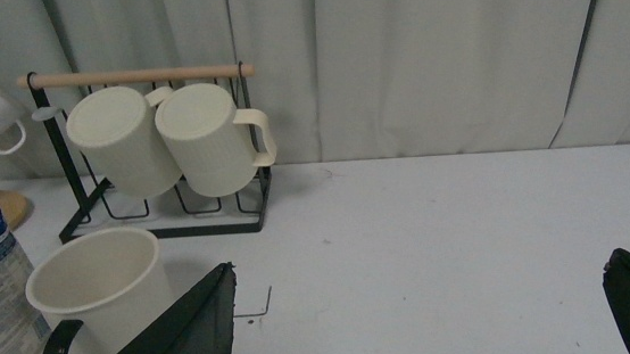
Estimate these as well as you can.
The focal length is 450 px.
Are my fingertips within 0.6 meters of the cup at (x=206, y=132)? yes
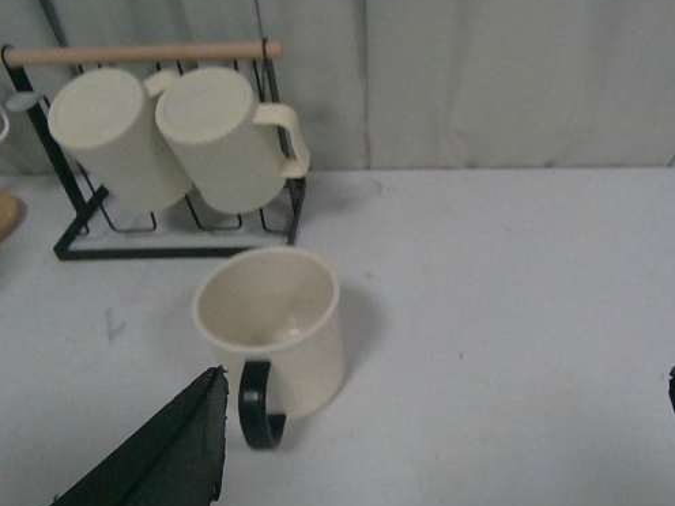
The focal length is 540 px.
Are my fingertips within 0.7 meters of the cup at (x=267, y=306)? yes
